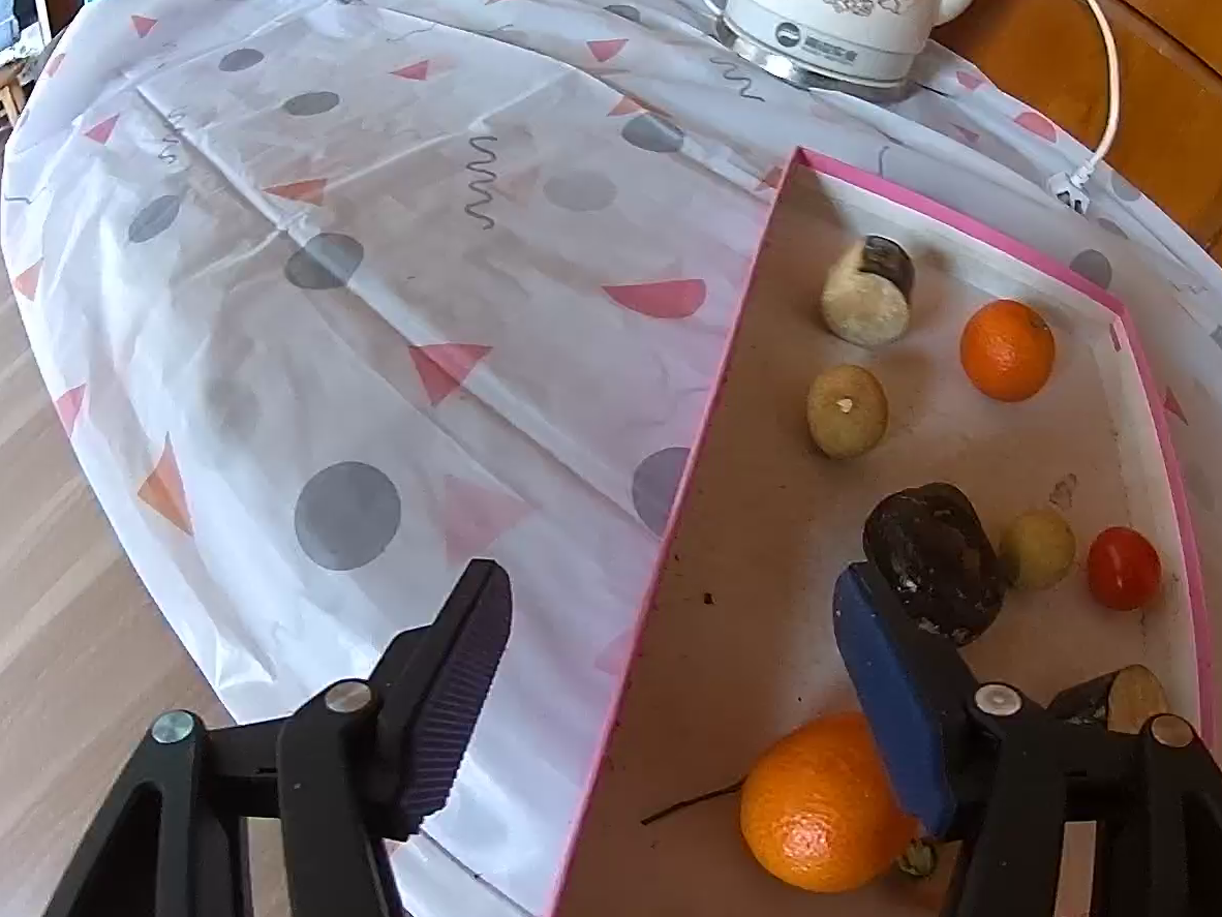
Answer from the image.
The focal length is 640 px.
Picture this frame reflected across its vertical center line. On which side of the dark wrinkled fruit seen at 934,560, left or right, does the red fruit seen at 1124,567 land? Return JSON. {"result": "left"}
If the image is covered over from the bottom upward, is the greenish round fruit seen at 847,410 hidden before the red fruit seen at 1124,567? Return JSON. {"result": "no"}
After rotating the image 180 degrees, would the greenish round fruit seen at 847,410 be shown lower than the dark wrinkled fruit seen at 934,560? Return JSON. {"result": "yes"}
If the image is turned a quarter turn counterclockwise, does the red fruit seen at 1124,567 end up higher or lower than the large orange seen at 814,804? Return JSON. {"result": "higher"}
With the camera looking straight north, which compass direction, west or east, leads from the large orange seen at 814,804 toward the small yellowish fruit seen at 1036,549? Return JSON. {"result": "east"}
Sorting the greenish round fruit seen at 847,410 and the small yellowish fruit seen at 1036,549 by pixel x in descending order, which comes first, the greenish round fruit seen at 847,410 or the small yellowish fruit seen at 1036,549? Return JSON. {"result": "the small yellowish fruit"}
